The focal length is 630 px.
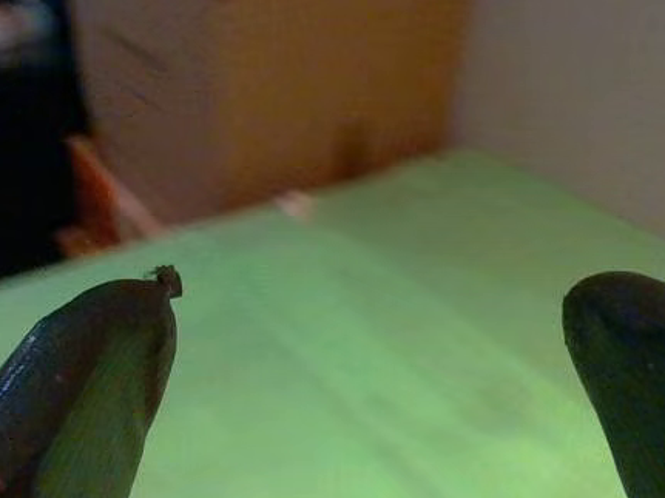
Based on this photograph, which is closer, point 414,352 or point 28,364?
point 28,364

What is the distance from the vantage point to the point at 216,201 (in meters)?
0.60

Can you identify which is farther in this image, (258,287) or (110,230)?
(110,230)

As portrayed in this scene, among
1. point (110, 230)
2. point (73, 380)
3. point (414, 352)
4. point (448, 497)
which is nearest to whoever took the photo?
point (73, 380)

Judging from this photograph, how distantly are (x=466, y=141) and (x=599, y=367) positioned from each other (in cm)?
71.9

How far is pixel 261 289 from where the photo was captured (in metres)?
0.48

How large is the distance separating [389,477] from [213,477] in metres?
0.10

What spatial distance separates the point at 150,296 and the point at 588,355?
0.212ft

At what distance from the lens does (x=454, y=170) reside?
72.2 centimetres

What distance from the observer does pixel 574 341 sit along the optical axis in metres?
0.10

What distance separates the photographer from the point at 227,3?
1.649 ft

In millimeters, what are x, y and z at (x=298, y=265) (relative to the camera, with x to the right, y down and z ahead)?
(-28, 14, 511)

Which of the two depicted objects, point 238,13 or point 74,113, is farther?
point 74,113

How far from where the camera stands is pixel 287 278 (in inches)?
19.60

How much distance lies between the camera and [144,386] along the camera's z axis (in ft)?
0.28

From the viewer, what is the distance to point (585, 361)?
94 mm

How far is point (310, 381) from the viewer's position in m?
0.41

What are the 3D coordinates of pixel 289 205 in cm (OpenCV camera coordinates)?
(-4.2, -4.1, 59.4)

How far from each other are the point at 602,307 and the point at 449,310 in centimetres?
39.7

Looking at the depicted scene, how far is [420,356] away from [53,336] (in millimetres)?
382

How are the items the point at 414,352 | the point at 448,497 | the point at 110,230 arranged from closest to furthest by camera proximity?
the point at 448,497, the point at 414,352, the point at 110,230

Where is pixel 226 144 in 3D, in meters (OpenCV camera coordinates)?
(-0.098, -0.096, 0.570)

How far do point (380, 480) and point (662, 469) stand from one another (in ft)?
0.95
